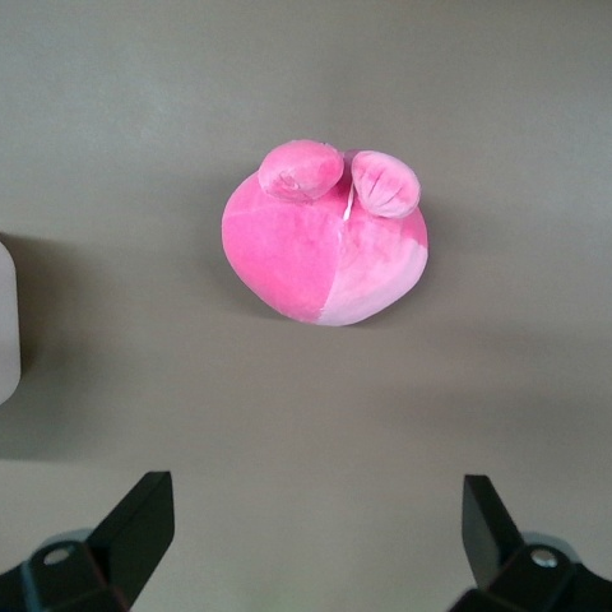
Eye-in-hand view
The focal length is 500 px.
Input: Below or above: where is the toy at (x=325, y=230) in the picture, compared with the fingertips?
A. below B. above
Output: B. above
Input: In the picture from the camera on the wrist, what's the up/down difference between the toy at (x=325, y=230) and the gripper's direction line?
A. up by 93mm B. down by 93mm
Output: A. up by 93mm
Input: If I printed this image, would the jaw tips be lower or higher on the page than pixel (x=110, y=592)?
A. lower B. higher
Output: B. higher
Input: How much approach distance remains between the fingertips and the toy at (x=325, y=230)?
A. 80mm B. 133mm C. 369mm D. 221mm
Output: D. 221mm
